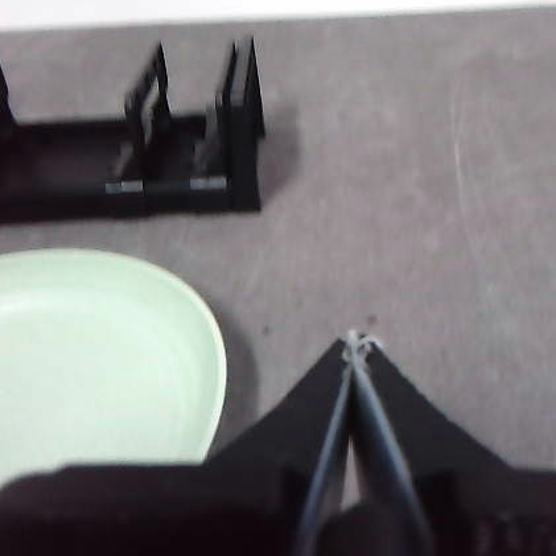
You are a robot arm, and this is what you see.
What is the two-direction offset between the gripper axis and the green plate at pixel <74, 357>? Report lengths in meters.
left by 0.133 meters; down by 0.082 meters

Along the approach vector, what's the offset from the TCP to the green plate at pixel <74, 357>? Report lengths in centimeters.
12.7 centimeters

